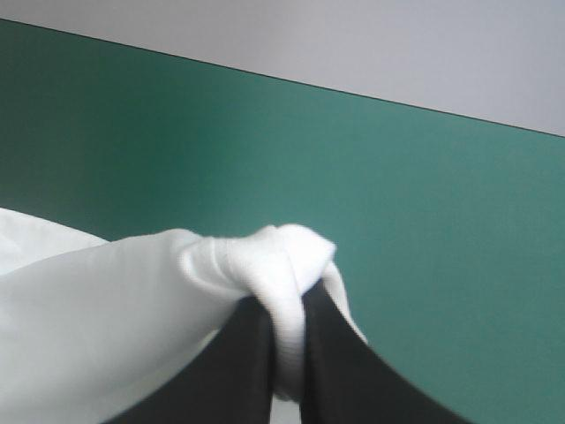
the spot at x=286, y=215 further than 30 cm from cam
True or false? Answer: True.
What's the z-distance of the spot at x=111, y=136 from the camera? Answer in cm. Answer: 48 cm from the camera.
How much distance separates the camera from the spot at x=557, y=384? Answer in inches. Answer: 15 in from the camera.
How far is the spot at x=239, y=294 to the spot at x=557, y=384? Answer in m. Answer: roughly 0.41 m
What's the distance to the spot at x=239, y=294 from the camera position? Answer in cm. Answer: It's roughly 11 cm from the lens.
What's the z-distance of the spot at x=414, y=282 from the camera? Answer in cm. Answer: Looks like 43 cm.
